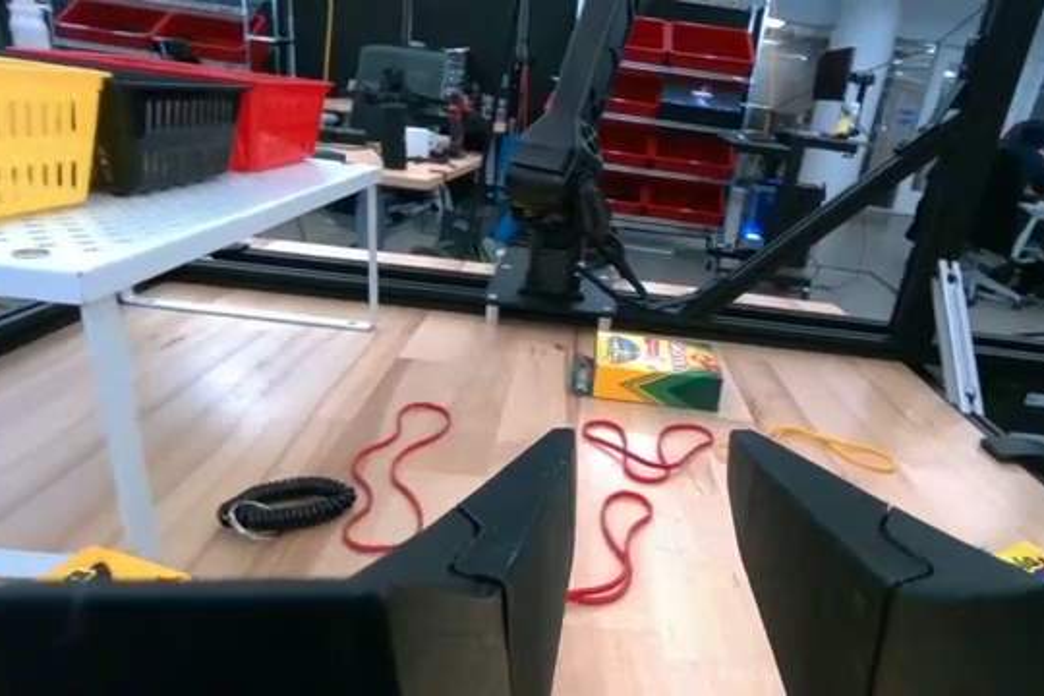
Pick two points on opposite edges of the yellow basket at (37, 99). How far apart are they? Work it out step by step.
Physical size ≈ 5.7 cm
Edge pixels: (40, 64), (40, 209)
Size in pixels = 209 − 64 = 145 px
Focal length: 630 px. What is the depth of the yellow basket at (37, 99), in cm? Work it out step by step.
Depth = focal length × physical size / size in pixels = 630 × 5.7 / 145 = 24.8 cm
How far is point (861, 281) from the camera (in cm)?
392.6
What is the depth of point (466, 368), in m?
0.49
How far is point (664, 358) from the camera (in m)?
0.49
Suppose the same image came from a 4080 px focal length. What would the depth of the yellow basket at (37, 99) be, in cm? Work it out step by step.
Depth = focal length × physical size / size in pixels = 4080 × 5.7 / 145 = 160.4 cm
